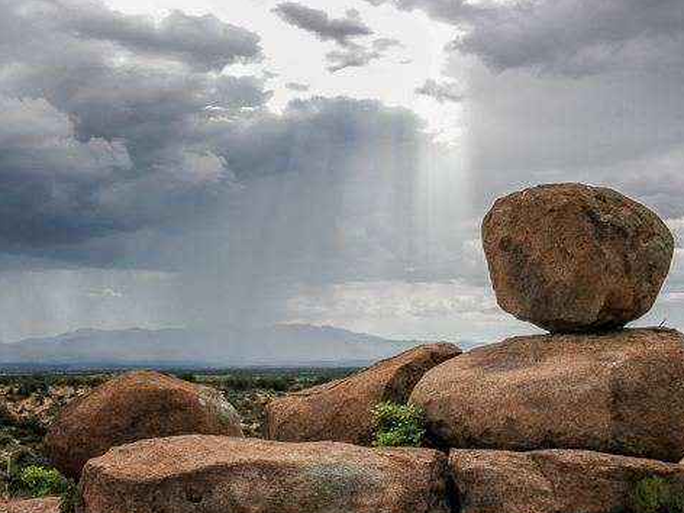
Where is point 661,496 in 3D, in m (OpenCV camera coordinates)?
(6.11, 4.60, 12.28)

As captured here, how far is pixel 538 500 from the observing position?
12279 millimetres

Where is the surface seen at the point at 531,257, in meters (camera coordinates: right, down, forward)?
(4.61, 0.03, 15.66)

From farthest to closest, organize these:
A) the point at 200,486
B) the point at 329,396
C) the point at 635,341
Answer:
1. the point at 329,396
2. the point at 635,341
3. the point at 200,486

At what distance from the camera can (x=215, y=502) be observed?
39.0 feet

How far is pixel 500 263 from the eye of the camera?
54.2 ft

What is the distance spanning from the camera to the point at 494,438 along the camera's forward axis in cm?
1396

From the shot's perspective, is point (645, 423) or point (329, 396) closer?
point (645, 423)

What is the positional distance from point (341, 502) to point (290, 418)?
248 inches

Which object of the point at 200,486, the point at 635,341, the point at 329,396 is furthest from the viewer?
the point at 329,396

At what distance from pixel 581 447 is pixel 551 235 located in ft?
16.2

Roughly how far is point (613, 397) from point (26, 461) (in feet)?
85.6

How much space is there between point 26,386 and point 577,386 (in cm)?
5952

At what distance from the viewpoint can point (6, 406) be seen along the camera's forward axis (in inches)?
1871

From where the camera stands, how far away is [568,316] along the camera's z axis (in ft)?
50.9

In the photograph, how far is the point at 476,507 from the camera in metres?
12.5

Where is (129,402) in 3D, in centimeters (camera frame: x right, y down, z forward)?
(-619, 426, 1825)

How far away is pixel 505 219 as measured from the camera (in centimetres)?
1629

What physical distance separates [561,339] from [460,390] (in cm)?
297

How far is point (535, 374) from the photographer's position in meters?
14.4

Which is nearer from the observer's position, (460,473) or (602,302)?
(460,473)

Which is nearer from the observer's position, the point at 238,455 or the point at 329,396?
the point at 238,455

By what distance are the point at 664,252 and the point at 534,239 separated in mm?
3220
